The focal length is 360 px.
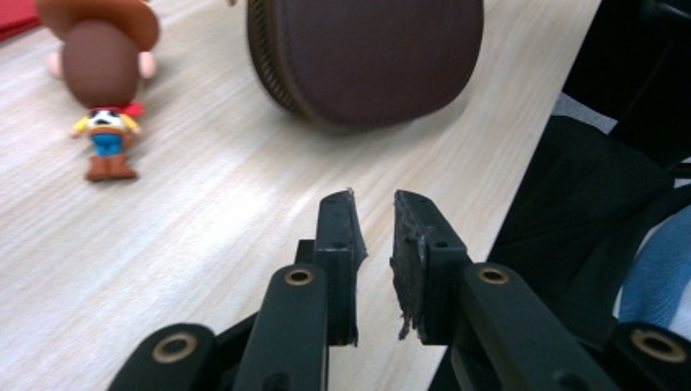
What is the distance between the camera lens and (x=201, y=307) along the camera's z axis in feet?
0.387

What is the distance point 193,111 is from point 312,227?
73 millimetres

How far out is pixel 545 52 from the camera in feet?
0.851

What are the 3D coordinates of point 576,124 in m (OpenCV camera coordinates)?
(0.177, -0.055, 0.270)

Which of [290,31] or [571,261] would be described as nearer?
[290,31]

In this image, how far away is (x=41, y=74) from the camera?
143mm

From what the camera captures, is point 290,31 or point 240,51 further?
point 240,51

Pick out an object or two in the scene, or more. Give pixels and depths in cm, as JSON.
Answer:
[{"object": "bench", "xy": [163, 261], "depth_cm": 12.2}, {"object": "brown pouch", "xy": [367, 56], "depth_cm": 14.2}]

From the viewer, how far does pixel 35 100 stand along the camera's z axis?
0.137 meters

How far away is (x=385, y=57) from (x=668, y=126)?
0.353m

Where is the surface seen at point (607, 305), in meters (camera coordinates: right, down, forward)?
(0.139, 0.058, 0.186)

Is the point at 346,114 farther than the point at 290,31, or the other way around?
the point at 346,114

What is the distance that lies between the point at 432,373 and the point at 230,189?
104mm

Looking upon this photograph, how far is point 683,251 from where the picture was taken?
18.8 cm

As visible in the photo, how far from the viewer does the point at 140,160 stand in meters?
0.137

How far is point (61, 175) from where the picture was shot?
126 millimetres

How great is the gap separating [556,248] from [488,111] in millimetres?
96

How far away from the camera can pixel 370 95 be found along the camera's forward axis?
0.148 meters
